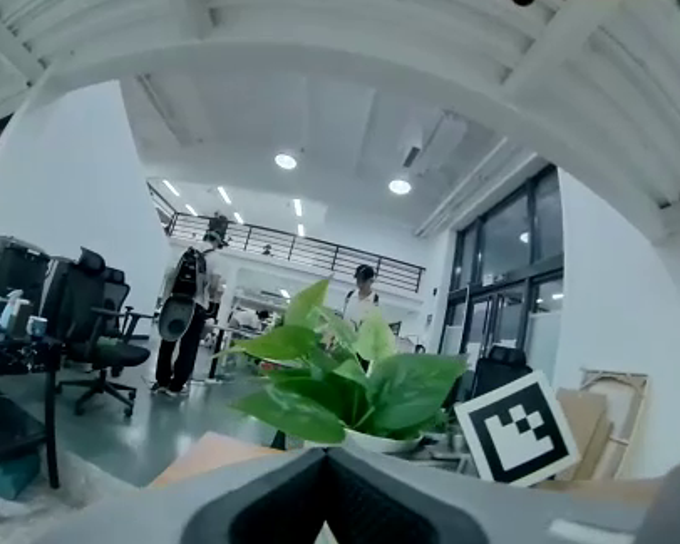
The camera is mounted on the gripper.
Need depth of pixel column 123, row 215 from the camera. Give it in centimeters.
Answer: About 299.1 centimeters
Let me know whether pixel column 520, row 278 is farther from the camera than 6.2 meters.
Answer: No
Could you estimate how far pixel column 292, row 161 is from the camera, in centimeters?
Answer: About 574.8 centimeters
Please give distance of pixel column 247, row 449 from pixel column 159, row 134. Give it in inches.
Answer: About 315.4 inches
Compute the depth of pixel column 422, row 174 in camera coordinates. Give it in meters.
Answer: About 5.859 meters
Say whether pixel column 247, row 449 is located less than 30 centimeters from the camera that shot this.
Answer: No
